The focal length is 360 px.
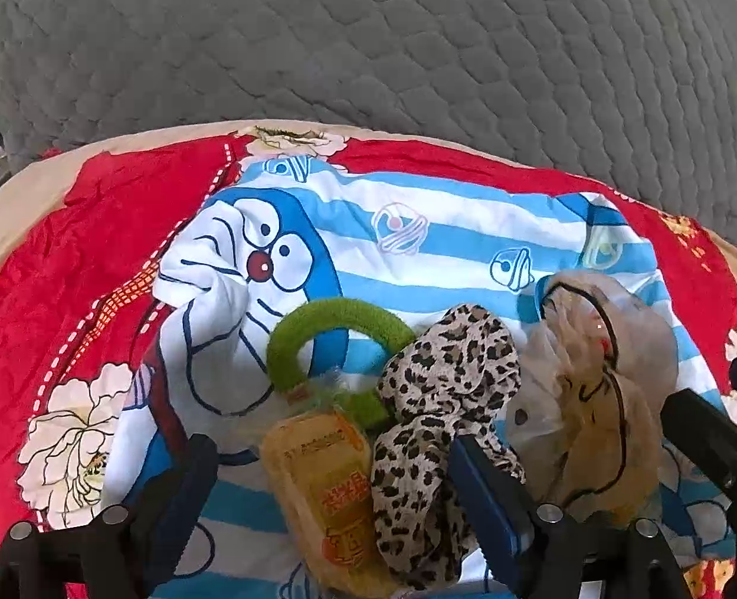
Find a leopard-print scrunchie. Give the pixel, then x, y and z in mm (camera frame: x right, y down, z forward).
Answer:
[436, 405], at (27, 40, 134)

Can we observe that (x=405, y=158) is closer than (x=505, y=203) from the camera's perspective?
No

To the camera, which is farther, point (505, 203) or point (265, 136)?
point (265, 136)

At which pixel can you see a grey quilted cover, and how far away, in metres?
(401, 45), 0.351 metres

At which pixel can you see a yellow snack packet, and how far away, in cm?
(336, 499), 11.4 cm

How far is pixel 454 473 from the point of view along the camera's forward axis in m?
0.101

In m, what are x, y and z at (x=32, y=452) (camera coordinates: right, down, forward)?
(-0.173, 0.074, 0.115)

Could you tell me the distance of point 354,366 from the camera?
195 millimetres

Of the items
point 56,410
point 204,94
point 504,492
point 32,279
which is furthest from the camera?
point 204,94

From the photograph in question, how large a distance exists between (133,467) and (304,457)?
0.068 metres

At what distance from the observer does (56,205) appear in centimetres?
25.5

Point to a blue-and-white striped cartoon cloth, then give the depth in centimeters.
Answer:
[401, 233], 22.6 centimeters

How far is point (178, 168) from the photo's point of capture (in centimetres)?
28.5

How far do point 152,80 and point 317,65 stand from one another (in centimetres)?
20.7

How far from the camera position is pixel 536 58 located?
35.1 centimetres

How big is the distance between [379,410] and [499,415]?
5.5 cm

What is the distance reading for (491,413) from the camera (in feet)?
0.469

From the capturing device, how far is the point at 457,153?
358 millimetres

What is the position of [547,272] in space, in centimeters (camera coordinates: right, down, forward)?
(13.1, -2.2, 24.5)

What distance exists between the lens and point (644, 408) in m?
0.107

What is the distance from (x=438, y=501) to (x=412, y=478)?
13 mm

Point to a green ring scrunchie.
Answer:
(336, 316)
